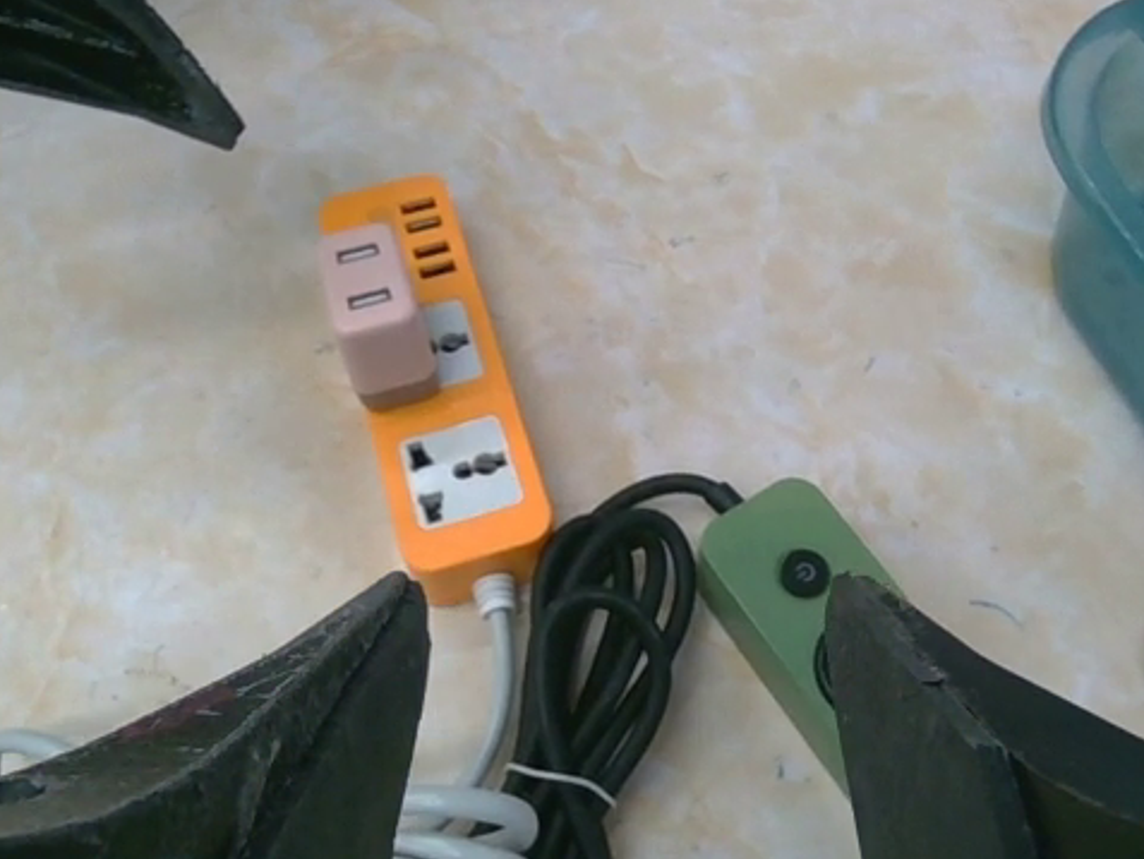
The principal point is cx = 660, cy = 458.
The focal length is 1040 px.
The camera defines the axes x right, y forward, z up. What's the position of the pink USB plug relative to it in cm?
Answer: (-8.8, 31.1, 5.3)
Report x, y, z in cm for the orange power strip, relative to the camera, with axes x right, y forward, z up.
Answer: (-6.2, 33.1, -1.0)
